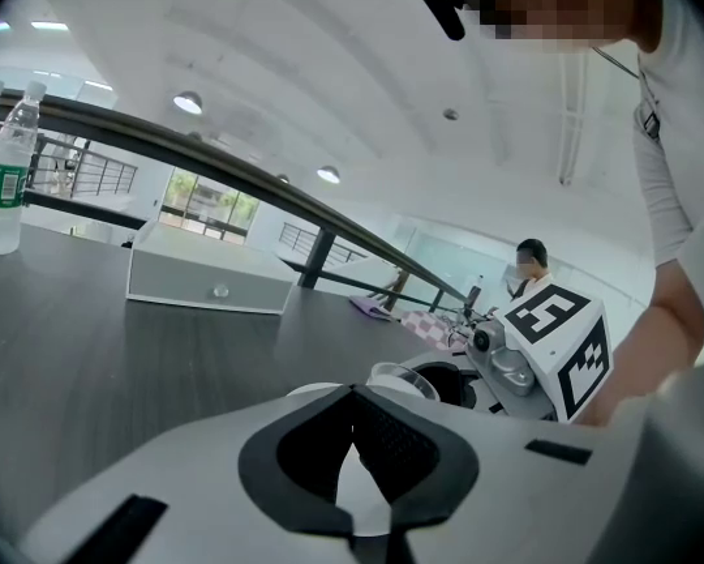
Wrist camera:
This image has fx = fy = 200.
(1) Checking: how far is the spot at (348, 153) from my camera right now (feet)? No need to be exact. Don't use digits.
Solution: fifteen feet
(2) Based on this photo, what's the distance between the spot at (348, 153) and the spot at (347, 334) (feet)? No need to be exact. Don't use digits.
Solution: eighteen feet
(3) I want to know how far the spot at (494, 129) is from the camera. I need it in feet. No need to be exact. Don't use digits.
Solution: seven feet
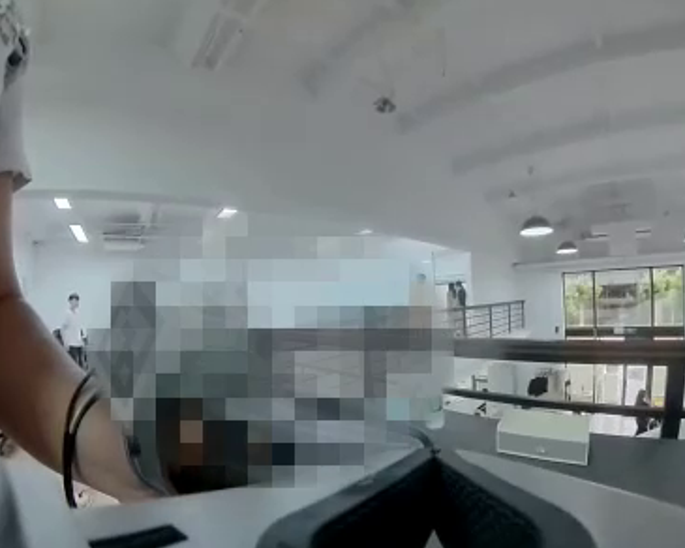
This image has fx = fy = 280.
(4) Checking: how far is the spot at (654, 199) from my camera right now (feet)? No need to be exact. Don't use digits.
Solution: eleven feet
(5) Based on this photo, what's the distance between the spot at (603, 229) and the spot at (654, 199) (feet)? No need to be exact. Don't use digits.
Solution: five feet
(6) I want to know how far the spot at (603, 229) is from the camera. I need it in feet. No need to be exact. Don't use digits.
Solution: fifteen feet
